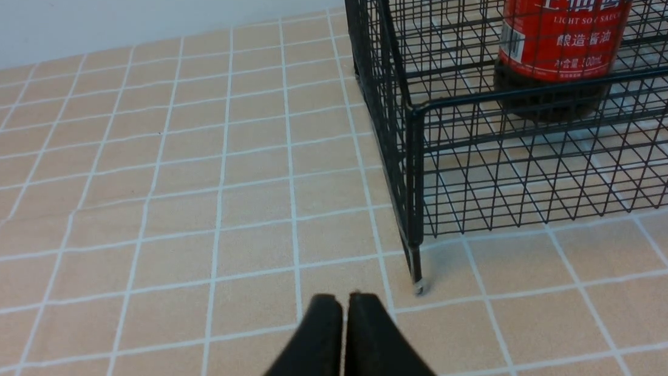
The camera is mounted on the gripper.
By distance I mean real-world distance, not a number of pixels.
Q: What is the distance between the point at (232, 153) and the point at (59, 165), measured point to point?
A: 134 mm.
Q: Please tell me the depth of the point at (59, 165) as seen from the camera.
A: 418 mm.
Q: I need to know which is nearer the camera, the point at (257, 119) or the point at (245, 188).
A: The point at (245, 188).
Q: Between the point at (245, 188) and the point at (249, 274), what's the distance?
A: 79 mm.
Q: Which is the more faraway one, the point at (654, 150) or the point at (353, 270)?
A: The point at (654, 150).
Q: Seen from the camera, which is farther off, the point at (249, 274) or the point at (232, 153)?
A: The point at (232, 153).
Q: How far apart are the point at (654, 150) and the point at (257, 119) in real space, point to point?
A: 283 mm.
